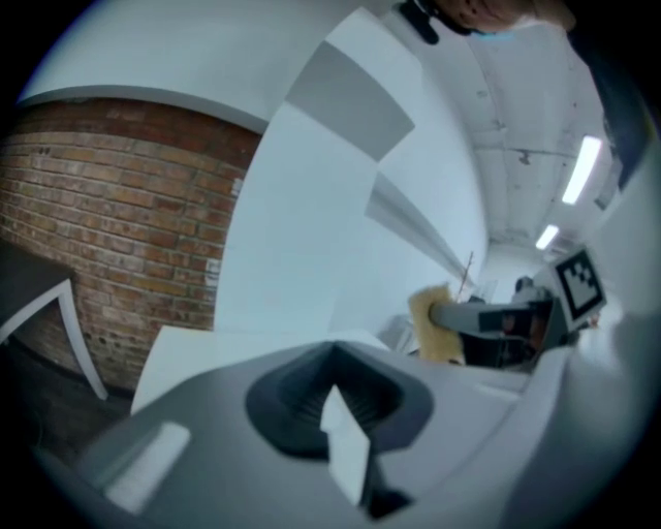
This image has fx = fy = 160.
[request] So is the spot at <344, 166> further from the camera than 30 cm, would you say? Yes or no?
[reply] yes
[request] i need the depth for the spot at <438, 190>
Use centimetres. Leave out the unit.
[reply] 90.5
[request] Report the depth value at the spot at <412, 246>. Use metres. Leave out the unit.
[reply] 1.132
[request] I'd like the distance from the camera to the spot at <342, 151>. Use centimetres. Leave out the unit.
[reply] 44.8
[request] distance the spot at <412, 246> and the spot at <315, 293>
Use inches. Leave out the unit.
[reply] 37.3
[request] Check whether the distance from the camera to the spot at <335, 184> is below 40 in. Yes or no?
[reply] yes
